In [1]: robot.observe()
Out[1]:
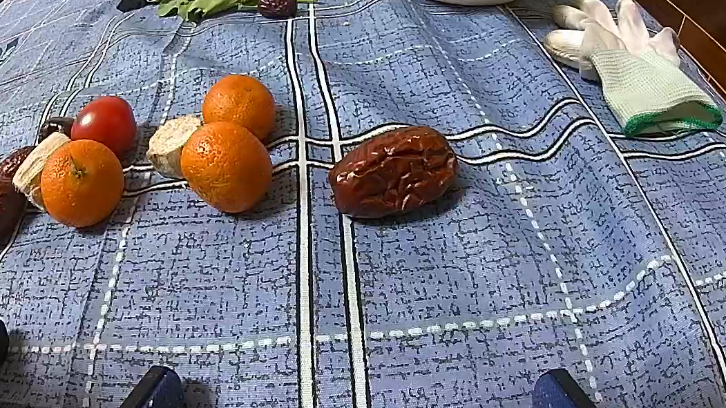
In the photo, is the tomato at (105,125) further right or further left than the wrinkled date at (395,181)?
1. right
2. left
2
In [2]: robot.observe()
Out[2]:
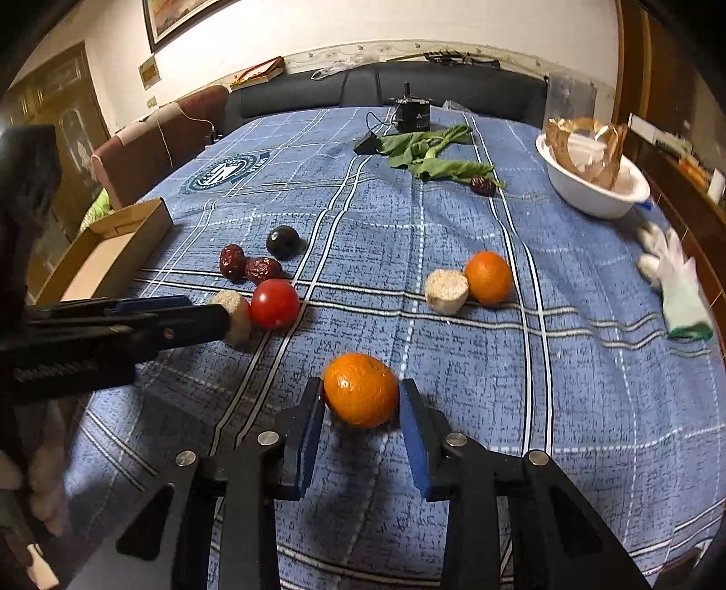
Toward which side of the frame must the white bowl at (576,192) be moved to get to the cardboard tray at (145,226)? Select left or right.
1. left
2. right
1
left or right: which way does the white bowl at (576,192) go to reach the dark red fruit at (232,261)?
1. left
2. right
1
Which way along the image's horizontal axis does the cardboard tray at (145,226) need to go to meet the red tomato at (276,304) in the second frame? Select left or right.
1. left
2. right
2
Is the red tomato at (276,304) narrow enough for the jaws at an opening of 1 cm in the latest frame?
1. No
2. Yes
1
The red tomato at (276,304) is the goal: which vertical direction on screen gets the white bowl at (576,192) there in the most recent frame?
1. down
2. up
1
